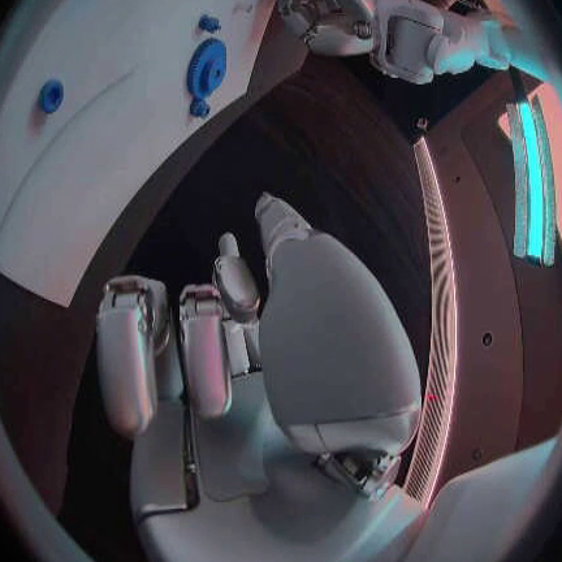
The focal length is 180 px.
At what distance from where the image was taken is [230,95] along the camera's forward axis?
221 mm

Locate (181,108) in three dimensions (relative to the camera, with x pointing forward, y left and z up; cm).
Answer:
(13.9, 11.3, 15.4)

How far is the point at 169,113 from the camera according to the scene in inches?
5.05

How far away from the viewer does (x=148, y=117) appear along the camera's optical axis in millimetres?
106

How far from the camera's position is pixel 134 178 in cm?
13.3

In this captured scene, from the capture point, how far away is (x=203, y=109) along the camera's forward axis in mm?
158

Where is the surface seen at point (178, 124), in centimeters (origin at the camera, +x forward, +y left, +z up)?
(15.3, 12.1, 14.7)

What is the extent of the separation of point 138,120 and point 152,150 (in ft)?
0.14

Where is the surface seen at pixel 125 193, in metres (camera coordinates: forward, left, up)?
(0.129, 0.162, 0.070)

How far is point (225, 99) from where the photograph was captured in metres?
0.22

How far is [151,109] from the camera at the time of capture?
0.10 metres

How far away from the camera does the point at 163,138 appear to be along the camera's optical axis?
14.3cm

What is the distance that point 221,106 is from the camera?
21.9cm
